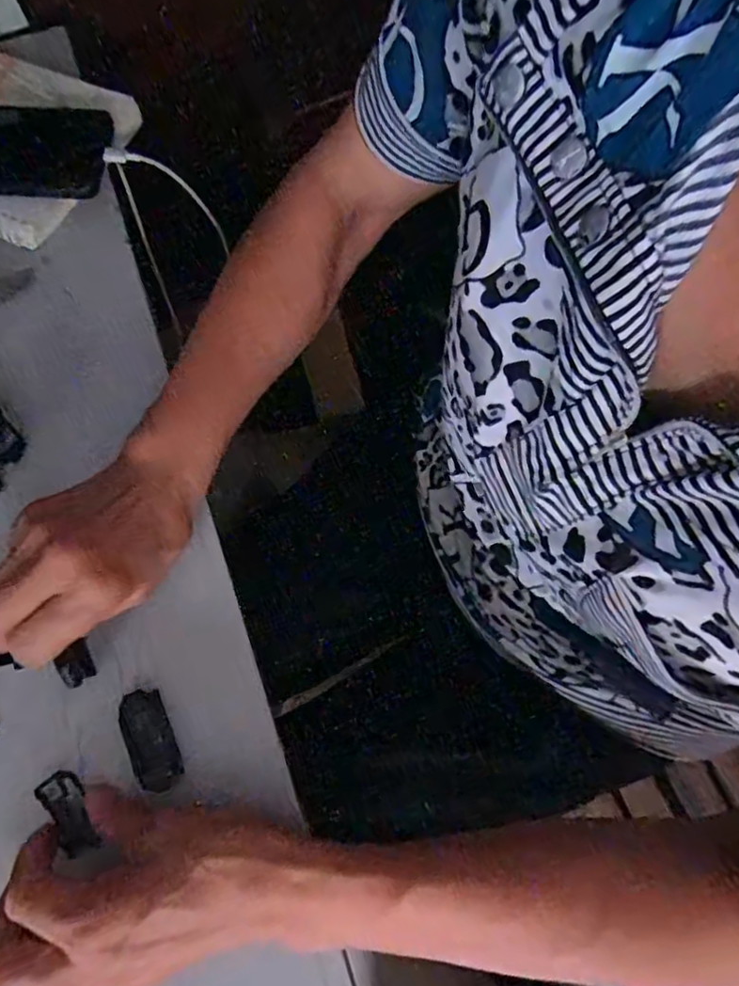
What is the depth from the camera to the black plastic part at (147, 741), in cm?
32.2
